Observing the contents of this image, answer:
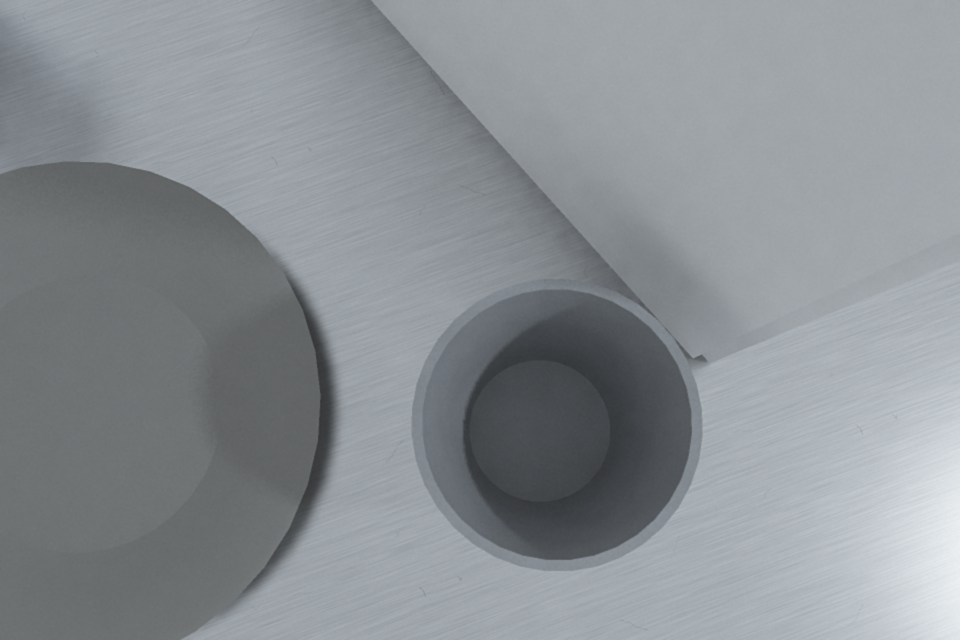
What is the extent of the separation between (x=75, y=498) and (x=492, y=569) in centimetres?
15.2

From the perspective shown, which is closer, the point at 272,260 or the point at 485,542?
the point at 485,542

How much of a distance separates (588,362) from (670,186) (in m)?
0.099

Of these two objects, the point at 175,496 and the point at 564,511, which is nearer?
the point at 564,511

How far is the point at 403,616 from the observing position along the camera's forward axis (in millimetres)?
347

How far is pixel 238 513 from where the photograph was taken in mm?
339

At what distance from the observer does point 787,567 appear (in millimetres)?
349

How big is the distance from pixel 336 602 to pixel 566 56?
0.684 feet

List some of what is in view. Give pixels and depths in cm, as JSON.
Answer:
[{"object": "cup", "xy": [557, 425], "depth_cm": 35.2}]

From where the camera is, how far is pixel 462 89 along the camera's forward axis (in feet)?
1.182

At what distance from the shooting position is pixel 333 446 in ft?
1.166

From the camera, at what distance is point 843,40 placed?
148 millimetres

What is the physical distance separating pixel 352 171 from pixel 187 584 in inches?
6.30

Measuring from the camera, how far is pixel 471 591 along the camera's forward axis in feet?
1.142

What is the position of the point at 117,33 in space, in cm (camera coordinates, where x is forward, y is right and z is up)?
(37.8, -14.1, 11.1)

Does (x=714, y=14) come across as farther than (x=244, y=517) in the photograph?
No

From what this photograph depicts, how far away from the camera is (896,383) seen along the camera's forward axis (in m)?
0.358

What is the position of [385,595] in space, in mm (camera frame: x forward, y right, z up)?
(348, -34, -98)
